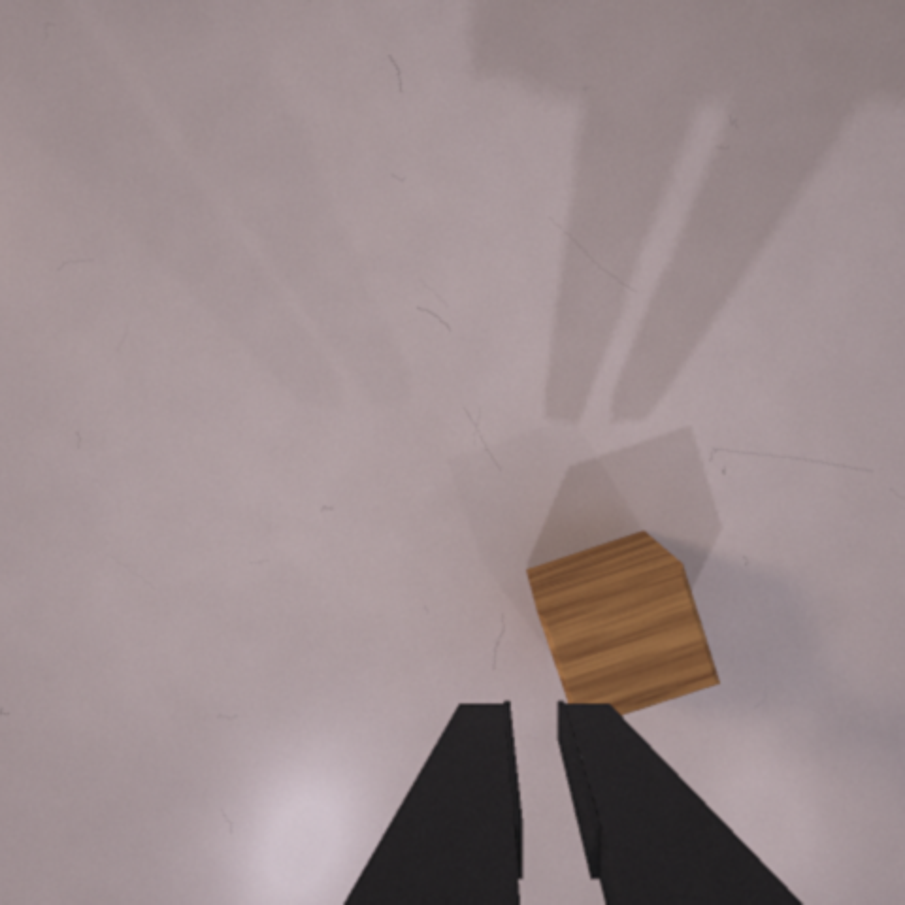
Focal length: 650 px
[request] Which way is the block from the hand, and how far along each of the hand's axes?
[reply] 23 mm right / 8 mm up / 29 mm forward.
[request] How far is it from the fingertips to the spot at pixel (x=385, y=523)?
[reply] 80 mm.
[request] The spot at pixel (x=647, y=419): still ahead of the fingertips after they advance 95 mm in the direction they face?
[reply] No.
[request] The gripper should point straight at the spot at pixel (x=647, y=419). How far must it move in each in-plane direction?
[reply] 37 mm right / 55 mm up.
